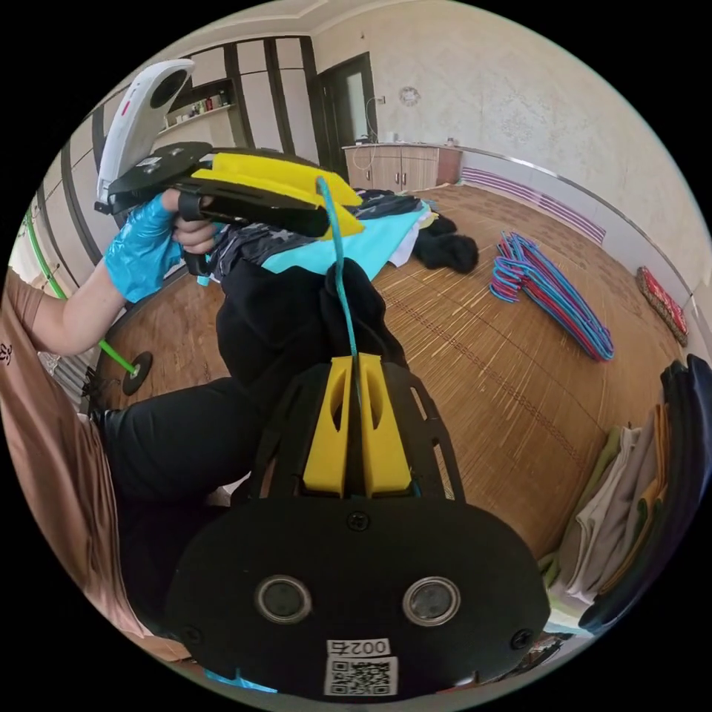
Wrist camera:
In this picture, how far from the camera is the surface at 333,516? Answer in a sentence.
=> I'd estimate 4.5cm.
Please report the distance between the lens and the surface at 529,468. Tell me briefly.
=> Maybe 22.8cm.
Find the depth of the surface at 490,379. Answer in a sentence.
=> The depth is 32.1cm.
What is the distance between the camera and the surface at 216,361? Tell me briefly.
=> 127.4cm or so.
Estimate depth: the surface at 370,192. Answer in a sentence.
=> The surface at 370,192 sits about 64.0cm away.
